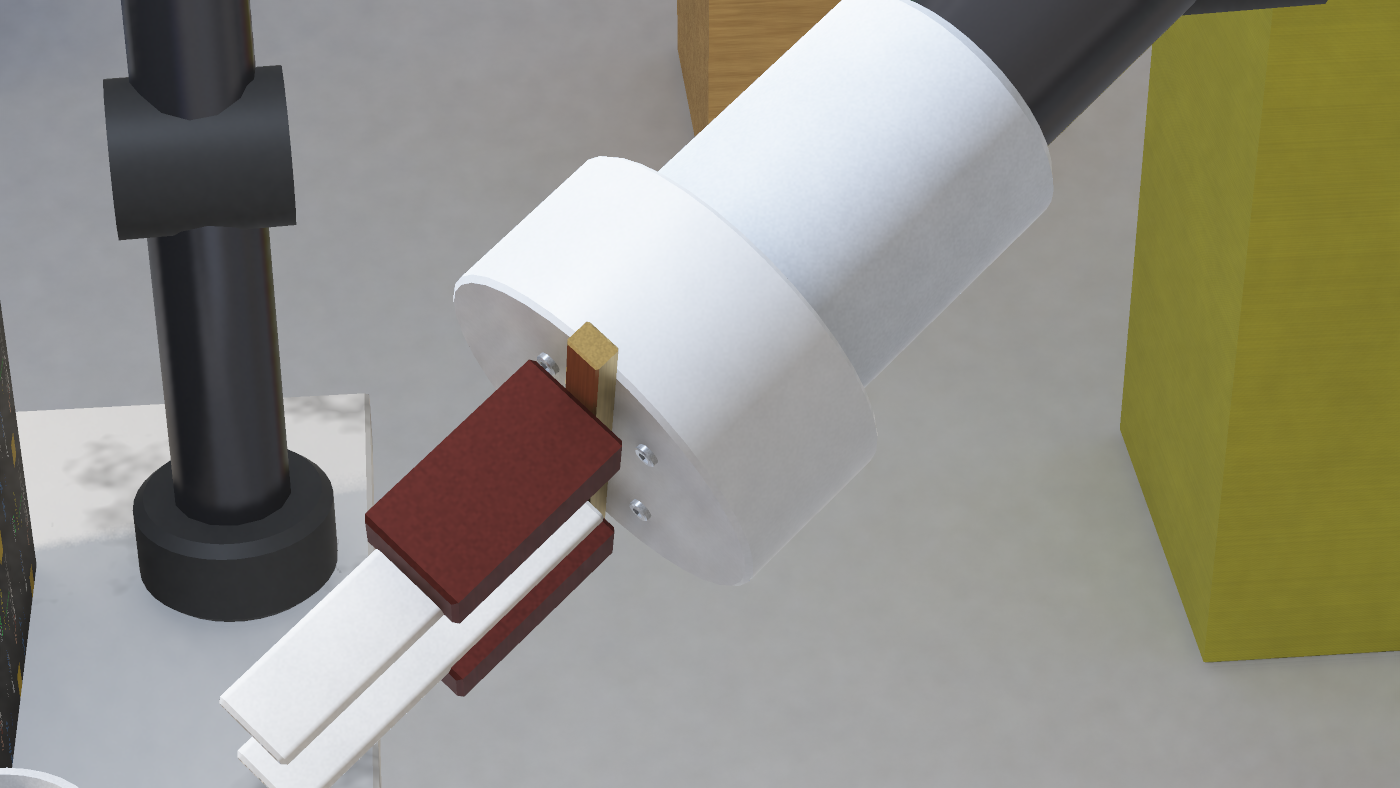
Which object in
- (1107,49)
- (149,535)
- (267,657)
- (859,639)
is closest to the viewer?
(267,657)

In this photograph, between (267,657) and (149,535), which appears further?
(149,535)

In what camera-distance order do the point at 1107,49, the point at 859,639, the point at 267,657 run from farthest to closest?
1. the point at 859,639
2. the point at 1107,49
3. the point at 267,657

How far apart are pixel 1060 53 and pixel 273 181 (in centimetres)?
49.5

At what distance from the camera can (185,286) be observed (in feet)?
3.752

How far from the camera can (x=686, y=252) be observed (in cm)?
62.7

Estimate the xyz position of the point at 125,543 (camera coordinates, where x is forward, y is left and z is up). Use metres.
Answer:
(1.249, 0.216, -0.056)

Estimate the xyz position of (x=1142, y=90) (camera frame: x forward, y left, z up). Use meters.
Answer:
(3.250, -0.433, 0.297)

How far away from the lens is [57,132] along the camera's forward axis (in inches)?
125.18

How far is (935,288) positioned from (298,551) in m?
0.579

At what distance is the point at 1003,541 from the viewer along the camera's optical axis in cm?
262.7

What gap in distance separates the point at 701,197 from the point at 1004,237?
2.60 inches

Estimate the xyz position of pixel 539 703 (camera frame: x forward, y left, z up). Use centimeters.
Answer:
(245.8, 11.9, -22.9)

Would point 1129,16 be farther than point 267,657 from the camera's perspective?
Yes

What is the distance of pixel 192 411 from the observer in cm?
117.4

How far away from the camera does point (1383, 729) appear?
2433 millimetres

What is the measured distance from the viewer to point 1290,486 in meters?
2.409

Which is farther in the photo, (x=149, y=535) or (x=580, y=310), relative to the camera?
(x=149, y=535)

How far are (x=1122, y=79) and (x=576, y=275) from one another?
2.692 meters

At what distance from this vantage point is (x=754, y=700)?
2.461 metres

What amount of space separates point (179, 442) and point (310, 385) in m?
1.634

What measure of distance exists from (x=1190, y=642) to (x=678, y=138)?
874 millimetres

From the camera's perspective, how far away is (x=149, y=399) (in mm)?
2796
